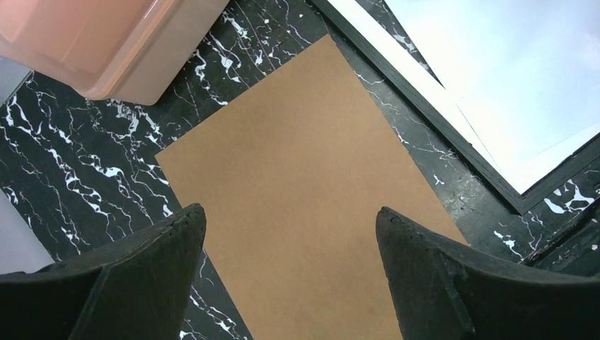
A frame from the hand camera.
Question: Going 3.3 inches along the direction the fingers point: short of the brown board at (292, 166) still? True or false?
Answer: True.

